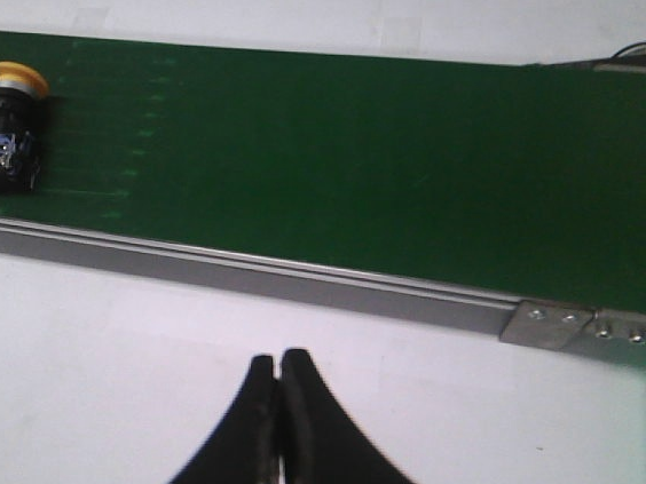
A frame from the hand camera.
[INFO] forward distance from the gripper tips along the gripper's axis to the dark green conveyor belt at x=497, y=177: 21.1 centimetres.
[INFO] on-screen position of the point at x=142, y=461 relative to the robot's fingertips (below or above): Below.
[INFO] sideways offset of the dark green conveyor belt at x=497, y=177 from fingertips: Right 11.9 centimetres.
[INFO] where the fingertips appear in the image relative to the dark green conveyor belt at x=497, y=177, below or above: Below.
